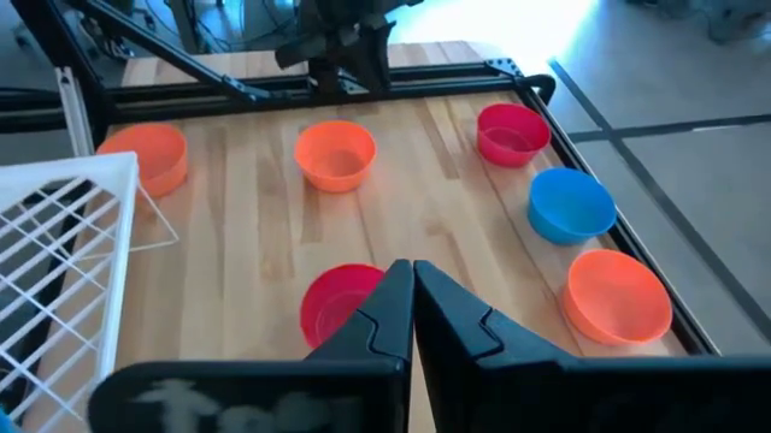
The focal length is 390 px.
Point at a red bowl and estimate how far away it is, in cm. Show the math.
Position in the image: (343, 300)
Edge pixels: (303, 330), (363, 263)
Span in the image = sqrt((363 - 303)**2 + (330 - 263)**2) = 90 px
True span ~ 10.0 cm
Depth = focal length * true span / span in the image = 390 * 10.0 / 90 = 43.3 cm
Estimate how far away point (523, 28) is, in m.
2.755
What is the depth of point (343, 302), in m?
0.476
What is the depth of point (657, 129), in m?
2.153
